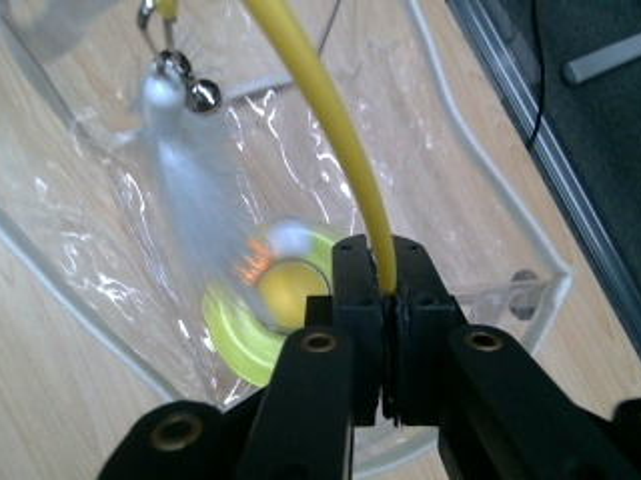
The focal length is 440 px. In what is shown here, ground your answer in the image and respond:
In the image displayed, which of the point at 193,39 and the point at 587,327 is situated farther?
the point at 587,327

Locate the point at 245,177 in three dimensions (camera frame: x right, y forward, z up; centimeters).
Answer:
(-6.5, 38.4, 5.5)

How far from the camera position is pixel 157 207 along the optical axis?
0.363 m

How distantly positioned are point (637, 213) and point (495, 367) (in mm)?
1520

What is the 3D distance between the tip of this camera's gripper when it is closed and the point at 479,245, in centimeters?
34.5

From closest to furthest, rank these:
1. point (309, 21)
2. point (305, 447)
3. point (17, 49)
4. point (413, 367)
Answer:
point (305, 447), point (413, 367), point (17, 49), point (309, 21)

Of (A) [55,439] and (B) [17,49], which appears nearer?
(A) [55,439]

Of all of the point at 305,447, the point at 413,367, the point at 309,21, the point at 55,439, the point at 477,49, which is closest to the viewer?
the point at 305,447

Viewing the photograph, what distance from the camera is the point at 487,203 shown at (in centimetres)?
43.4

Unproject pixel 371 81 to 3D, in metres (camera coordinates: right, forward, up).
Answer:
(0.050, 0.423, 0.156)

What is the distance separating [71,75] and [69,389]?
252 mm

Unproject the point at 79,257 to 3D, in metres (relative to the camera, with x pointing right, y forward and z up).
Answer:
(-0.189, 0.350, -0.013)

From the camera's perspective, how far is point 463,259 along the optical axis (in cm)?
41.9

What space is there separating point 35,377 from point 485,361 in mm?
367

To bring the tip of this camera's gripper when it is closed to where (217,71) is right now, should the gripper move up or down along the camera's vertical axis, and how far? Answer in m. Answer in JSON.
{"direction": "up", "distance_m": 0.158}

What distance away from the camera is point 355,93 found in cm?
41.7

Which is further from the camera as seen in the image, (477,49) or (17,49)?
(477,49)

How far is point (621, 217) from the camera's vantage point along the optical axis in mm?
1247

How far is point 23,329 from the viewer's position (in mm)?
335

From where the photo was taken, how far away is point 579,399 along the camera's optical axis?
42.6 centimetres

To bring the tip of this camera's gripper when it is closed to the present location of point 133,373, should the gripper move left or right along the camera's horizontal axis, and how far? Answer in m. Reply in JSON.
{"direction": "left", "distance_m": 0.160}

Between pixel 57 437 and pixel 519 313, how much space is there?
0.411 m

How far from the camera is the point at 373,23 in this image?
1.420 feet

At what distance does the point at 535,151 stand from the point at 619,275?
438 millimetres

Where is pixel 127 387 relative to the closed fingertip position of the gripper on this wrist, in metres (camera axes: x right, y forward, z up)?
(-0.164, 0.232, -0.108)

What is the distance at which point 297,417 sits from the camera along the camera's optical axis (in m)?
0.055

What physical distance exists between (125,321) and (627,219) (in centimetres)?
140.6
